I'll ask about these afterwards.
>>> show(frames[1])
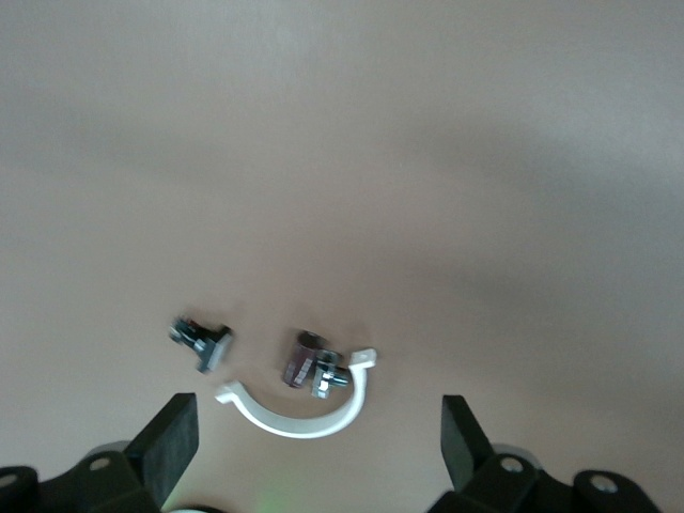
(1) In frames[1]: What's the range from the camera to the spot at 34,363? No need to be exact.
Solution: Somewhere near 21 in.
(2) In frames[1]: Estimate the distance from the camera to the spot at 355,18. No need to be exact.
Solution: About 13 in from the camera.
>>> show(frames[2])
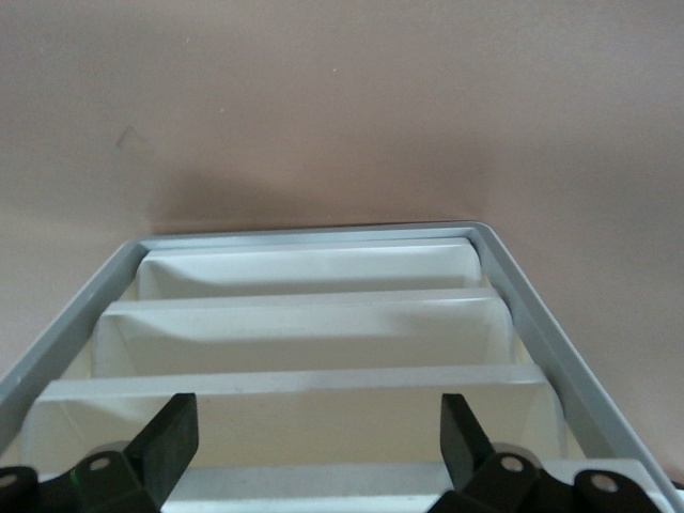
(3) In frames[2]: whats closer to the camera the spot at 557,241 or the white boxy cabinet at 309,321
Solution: That's the white boxy cabinet at 309,321.
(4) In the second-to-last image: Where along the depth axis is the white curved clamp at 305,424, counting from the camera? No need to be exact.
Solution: Close to 20 in.
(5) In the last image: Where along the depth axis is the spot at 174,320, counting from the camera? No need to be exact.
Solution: It's roughly 10 in from the lens.
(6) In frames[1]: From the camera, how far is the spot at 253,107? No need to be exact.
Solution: It's about 15 in away.
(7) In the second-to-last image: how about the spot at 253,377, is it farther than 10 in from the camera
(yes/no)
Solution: yes
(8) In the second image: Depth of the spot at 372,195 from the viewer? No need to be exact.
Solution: I'd say 12 in.
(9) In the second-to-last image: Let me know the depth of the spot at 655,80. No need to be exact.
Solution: Around 13 in.
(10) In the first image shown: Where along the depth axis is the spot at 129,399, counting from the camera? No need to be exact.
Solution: Maybe 21 in.
